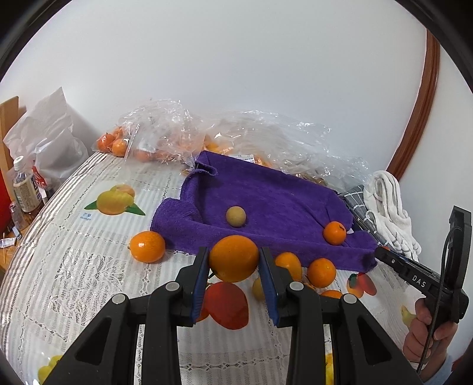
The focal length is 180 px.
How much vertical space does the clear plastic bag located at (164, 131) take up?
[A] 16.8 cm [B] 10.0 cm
B

